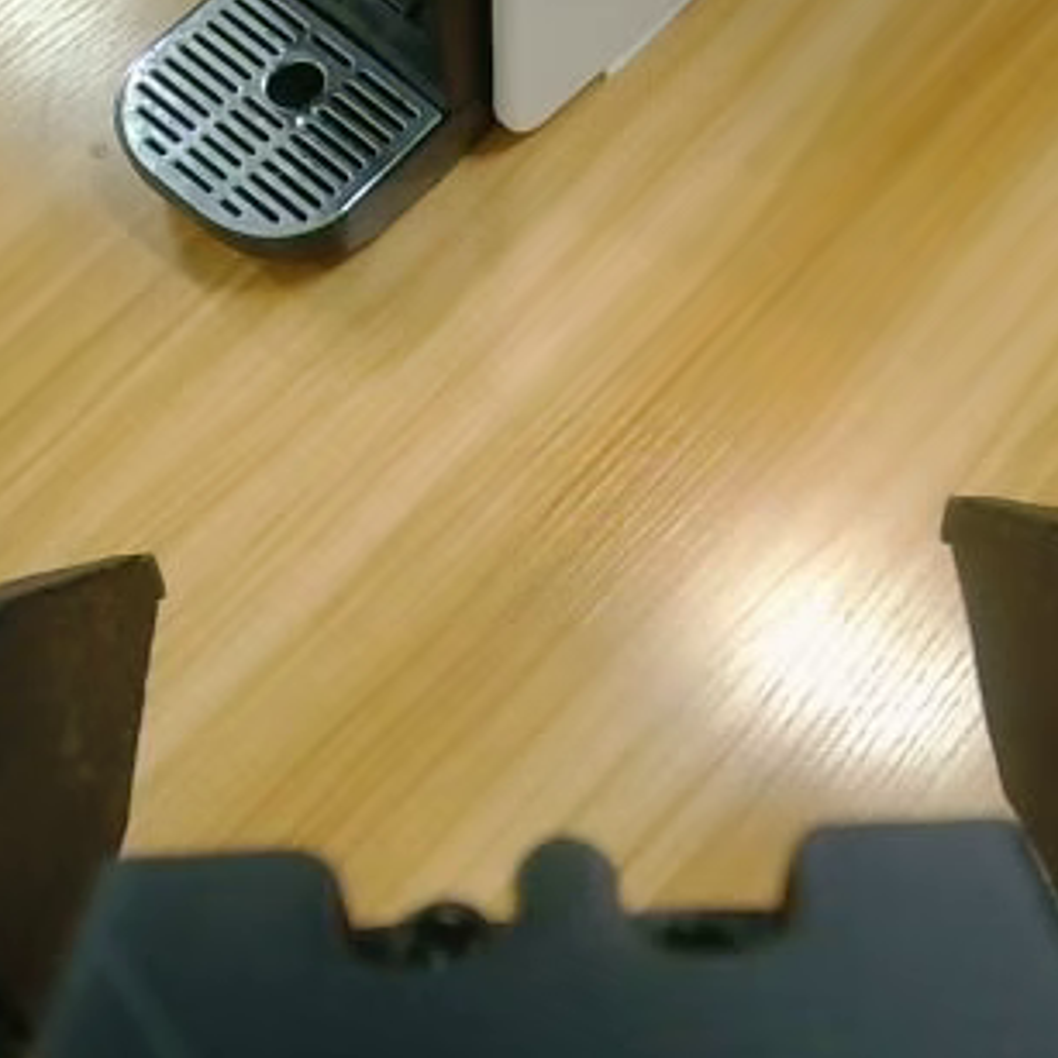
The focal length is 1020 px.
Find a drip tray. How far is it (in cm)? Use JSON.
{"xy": [256, 112], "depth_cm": 31.1}
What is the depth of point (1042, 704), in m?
0.105
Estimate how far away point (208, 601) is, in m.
0.303
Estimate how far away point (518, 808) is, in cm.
29.3
